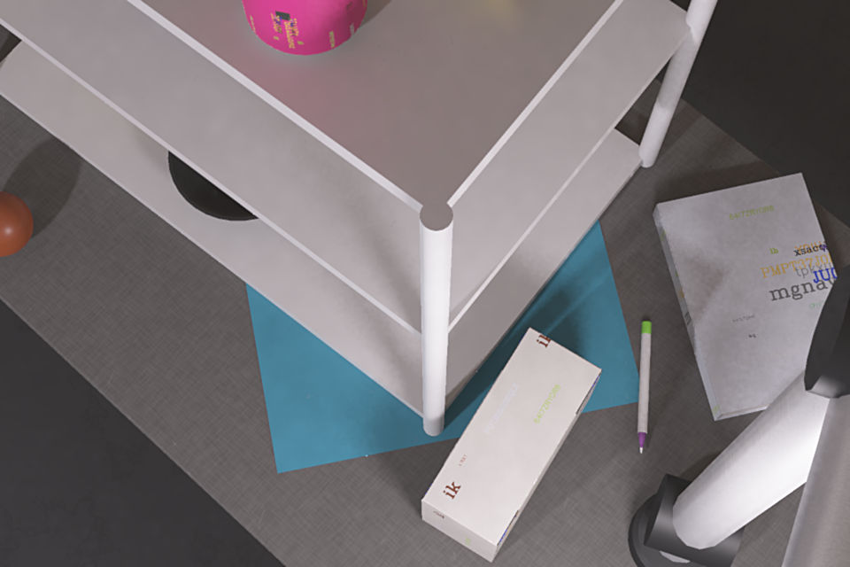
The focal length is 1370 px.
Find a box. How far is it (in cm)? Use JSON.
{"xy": [509, 444], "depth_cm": 105.9}
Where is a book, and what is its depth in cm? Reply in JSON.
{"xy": [747, 286], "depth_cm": 117.8}
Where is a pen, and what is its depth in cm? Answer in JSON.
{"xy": [644, 382], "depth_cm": 116.9}
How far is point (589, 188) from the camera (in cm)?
121.7
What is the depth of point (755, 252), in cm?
118.8
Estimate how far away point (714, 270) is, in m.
1.18
